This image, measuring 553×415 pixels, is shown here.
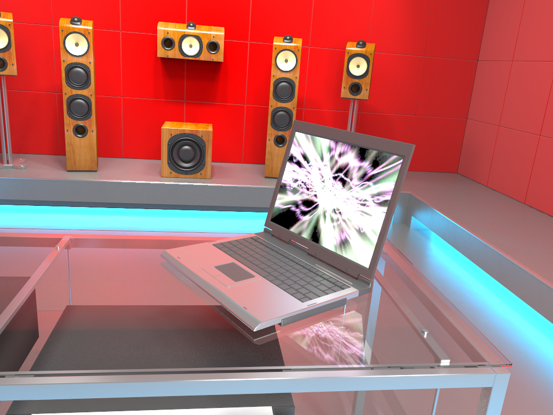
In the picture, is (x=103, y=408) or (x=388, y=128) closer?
(x=103, y=408)

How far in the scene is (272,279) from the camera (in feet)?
2.95

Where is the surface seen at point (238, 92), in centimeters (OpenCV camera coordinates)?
(-32, -95, 397)

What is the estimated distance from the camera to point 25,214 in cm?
323

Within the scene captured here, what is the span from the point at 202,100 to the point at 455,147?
231 cm

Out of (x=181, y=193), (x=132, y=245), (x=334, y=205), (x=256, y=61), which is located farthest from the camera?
(x=256, y=61)

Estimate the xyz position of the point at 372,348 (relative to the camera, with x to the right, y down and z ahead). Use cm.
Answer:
(15, 22, 74)

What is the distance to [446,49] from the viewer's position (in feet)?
13.5

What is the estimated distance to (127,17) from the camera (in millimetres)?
3695

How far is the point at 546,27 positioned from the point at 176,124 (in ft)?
8.91

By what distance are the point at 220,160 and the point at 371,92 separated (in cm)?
143

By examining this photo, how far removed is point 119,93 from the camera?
385 centimetres

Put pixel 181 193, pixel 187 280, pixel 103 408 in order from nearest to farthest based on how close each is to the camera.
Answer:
pixel 103 408 < pixel 187 280 < pixel 181 193

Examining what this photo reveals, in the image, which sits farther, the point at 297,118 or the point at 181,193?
the point at 297,118

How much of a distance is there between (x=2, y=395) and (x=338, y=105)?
12.4ft

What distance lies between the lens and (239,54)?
12.8ft

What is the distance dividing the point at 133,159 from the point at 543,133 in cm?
311

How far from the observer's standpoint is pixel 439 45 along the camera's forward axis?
4.08 m

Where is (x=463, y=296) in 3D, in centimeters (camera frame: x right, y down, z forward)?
(98, 47, 252)

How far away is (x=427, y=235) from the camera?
135 inches

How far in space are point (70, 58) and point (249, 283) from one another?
2926 millimetres

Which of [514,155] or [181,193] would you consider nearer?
[181,193]

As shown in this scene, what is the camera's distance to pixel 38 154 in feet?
12.8
